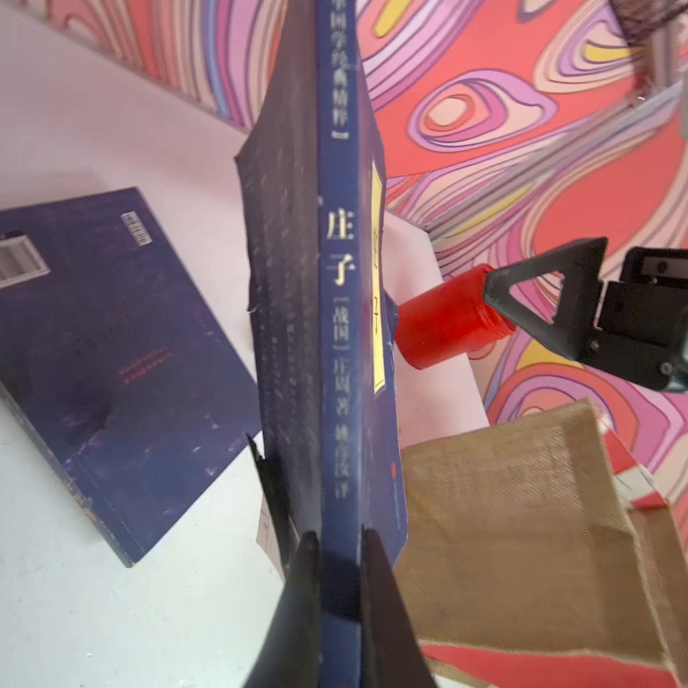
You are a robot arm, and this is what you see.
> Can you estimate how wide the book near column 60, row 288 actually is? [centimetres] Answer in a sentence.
The true width of the book near column 60, row 288 is 13.9 cm.
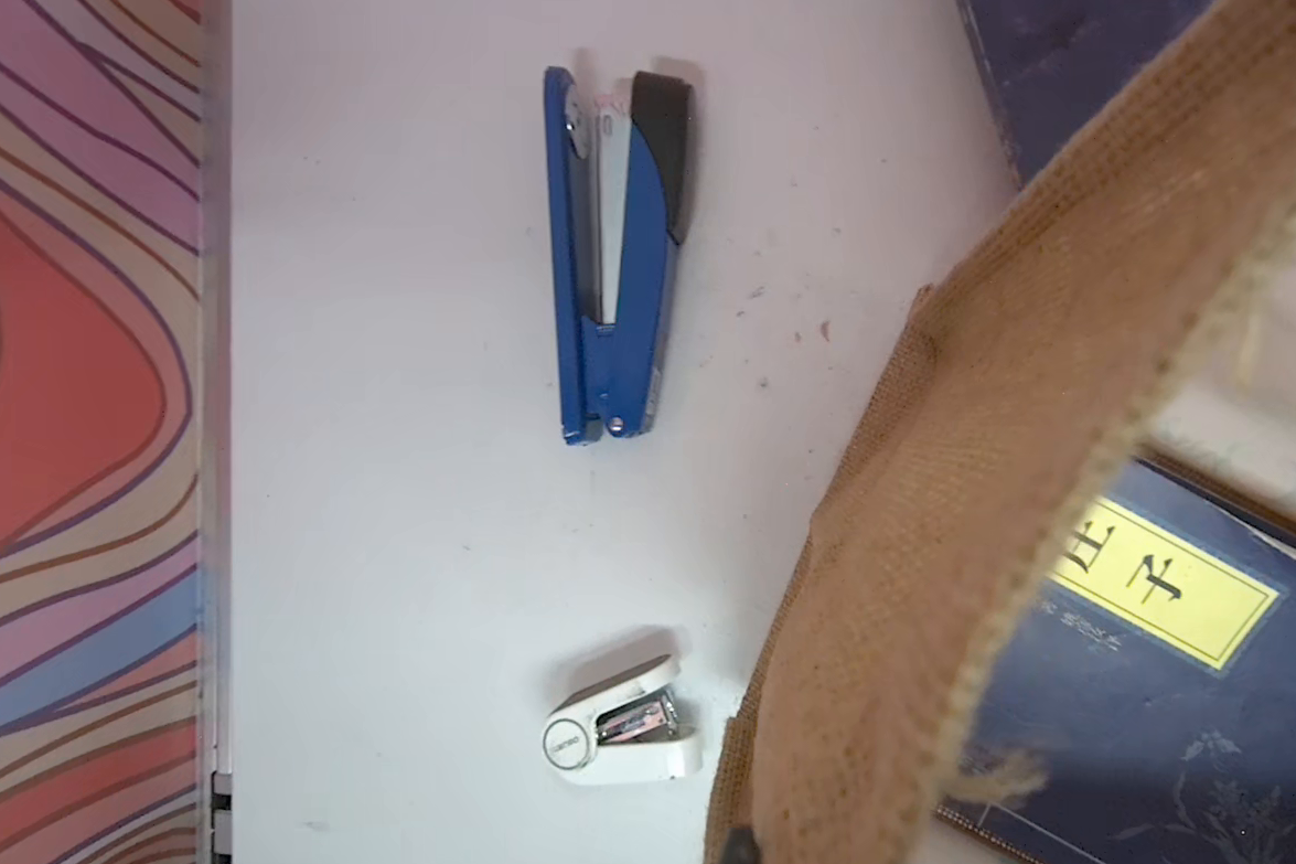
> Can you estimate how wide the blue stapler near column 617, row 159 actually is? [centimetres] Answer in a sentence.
The true width of the blue stapler near column 617, row 159 is 5.2 cm.
